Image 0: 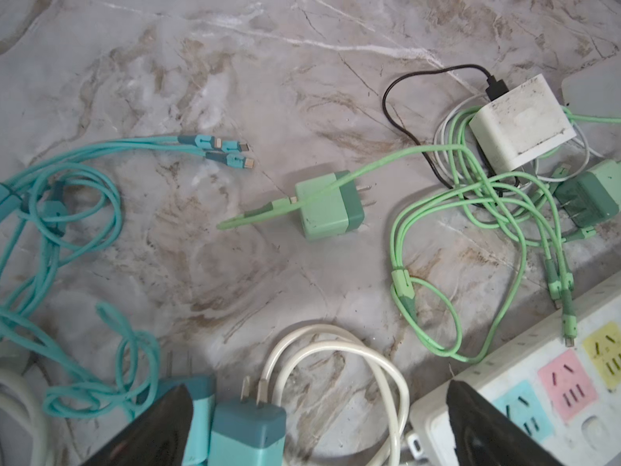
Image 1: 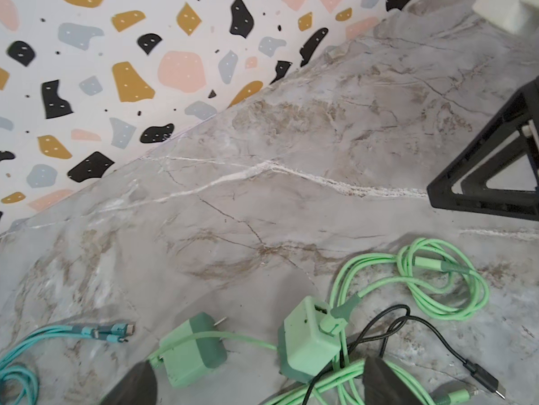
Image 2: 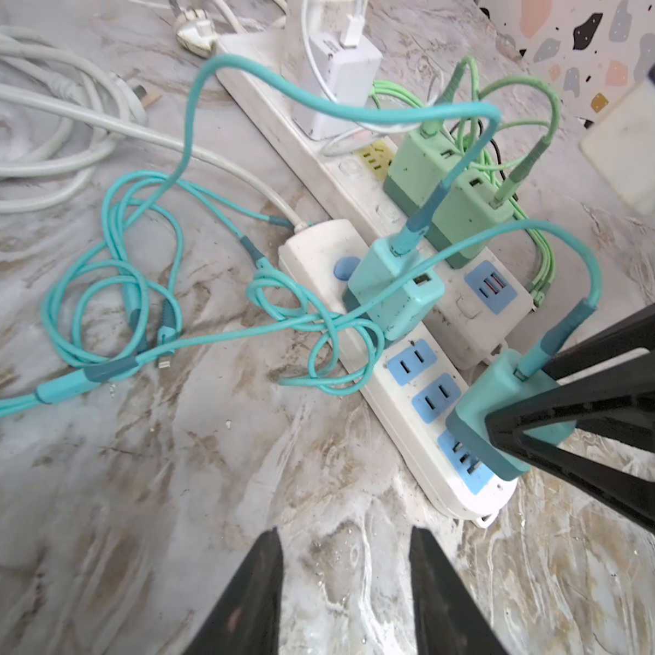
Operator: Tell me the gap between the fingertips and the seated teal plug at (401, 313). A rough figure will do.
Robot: Roughly 0.11 meters.
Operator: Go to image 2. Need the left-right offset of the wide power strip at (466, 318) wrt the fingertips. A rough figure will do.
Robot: 0.08 meters to the right.
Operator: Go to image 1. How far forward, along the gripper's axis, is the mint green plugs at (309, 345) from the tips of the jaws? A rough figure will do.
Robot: Roughly 0.08 meters.
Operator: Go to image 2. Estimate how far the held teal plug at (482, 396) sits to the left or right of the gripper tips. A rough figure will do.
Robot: 0.06 meters to the right.
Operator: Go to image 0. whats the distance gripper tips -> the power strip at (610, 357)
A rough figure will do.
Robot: Roughly 0.23 meters.
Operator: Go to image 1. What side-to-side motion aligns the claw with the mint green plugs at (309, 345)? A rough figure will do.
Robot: 0.03 meters to the right.
